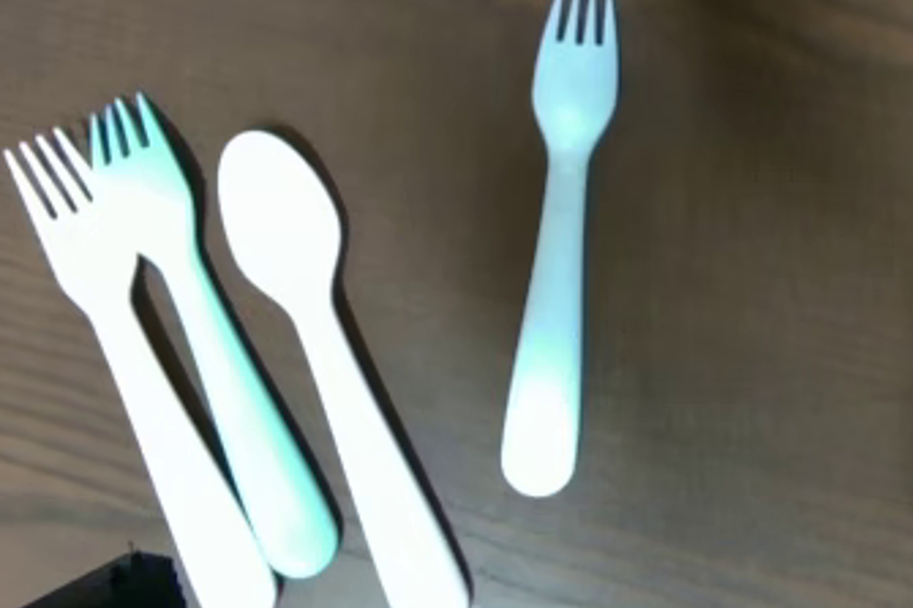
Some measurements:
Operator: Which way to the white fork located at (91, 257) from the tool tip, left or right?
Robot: Left
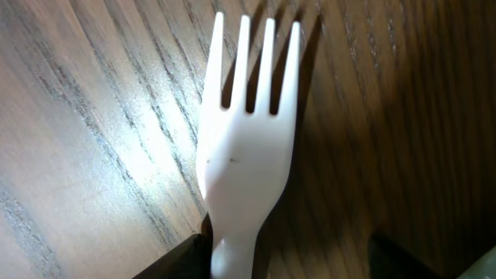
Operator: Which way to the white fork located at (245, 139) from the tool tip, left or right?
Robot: Left
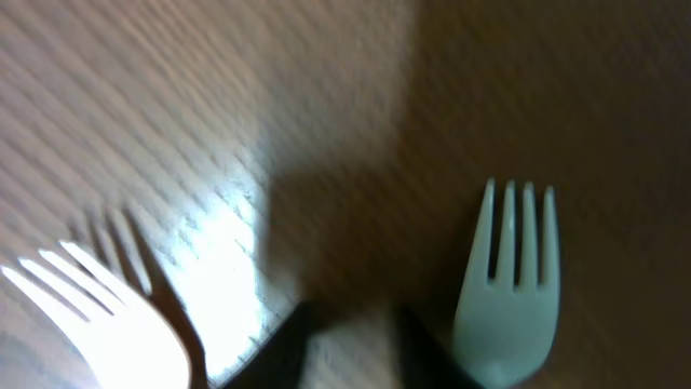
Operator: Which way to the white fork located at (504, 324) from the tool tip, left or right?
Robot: Right
